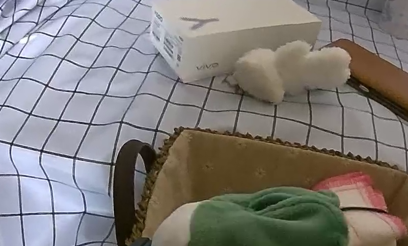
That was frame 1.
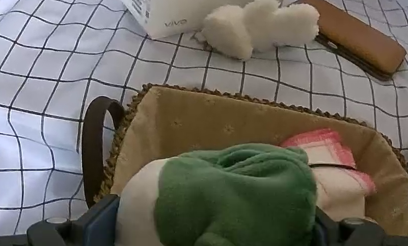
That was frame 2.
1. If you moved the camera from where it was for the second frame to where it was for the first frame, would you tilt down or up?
up
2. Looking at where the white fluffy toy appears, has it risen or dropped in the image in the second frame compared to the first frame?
risen
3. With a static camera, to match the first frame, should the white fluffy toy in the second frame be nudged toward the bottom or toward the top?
toward the bottom
